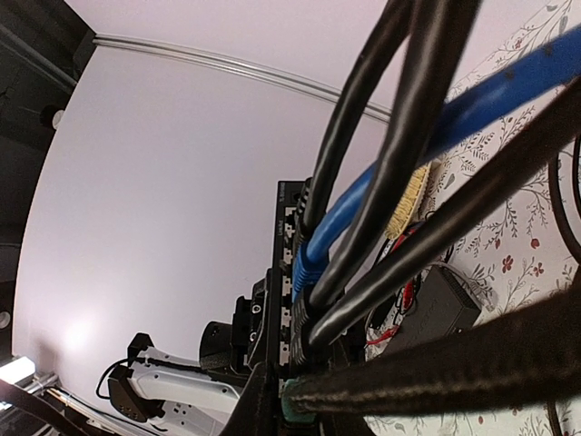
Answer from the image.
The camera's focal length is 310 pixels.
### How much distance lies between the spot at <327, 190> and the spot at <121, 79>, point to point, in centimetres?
roughly 87.3 centimetres

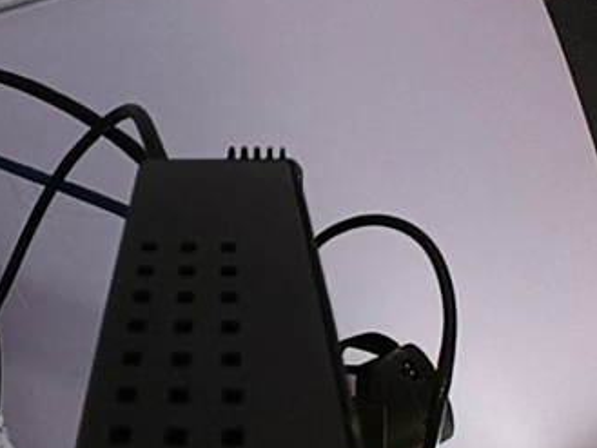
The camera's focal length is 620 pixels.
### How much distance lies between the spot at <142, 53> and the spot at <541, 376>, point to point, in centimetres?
roughly 73.4 centimetres

